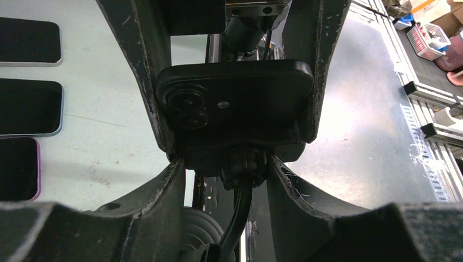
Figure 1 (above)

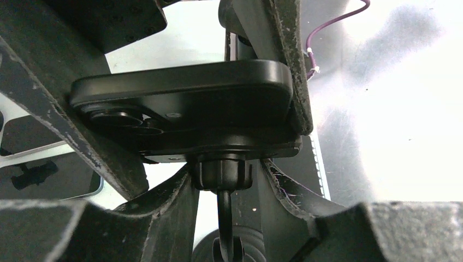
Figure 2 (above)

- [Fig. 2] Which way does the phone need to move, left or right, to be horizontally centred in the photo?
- right
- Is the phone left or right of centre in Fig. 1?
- left
